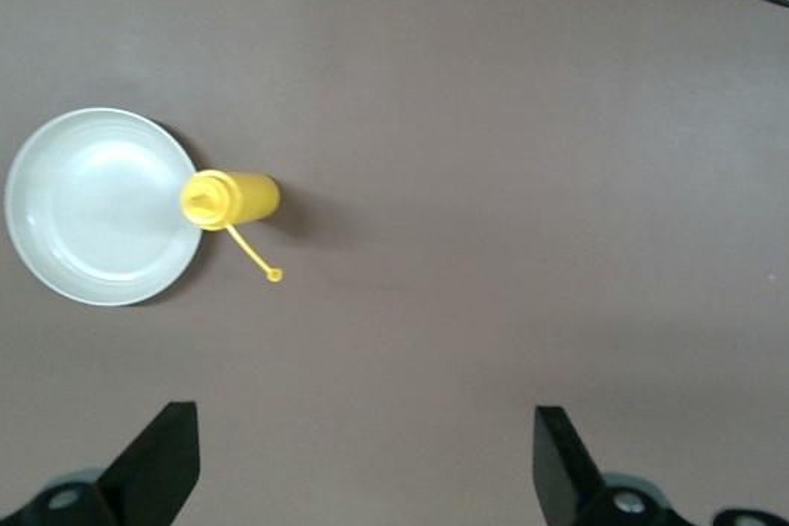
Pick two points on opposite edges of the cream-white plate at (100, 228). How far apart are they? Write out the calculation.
Physical span ≈ 19.7 cm
Edge pixels: (103, 108), (103, 304)
Span in the image = 304 - 108 = 196 px
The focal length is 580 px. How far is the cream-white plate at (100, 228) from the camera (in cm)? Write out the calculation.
Depth = focal length * physical span / span in the image = 580 * 19.7 / 196 = 58.3 cm
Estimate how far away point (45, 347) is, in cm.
60.3
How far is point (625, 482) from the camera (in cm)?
60.0
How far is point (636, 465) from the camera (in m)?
0.602
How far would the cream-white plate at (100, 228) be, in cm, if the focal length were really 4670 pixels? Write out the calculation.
Depth = focal length * physical span / span in the image = 4670 * 19.7 / 196 = 469.4 cm
